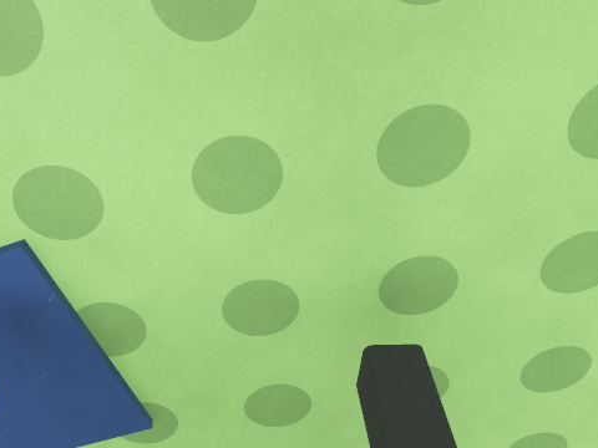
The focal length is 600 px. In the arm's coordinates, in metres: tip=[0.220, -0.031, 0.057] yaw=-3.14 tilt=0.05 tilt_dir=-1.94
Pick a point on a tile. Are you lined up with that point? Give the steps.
Tile: at (11, 339)
Going straight down, the gripper lands at: (178, 286)
Error right in the picture ≈ -0.039 m
Error up in the picture ≈ -0.012 m
Picture right, in the arm's axes = (cos(yaw), sin(yaw)) = (cos(-3.14), sin(-3.14)) = (-1.000, -0.002)
Picture up, in the arm's axes = (-sin(yaw), cos(yaw)) = (0.002, -1.000)
Move = error right · picture right + error up · picture up = -0.039 · (-1.000, -0.002) + (-0.012) · (0.002, -1.000) = (0.039, 0.012) m
Target = tip + move = (0.220, -0.031) + (0.039, 0.012) = (0.259, -0.019) m
Distance to move = √(0.039² + 0.012²) = 0.041 m
Lined up (within 0.02 m)? 0.041 ≥ 0.02, so no
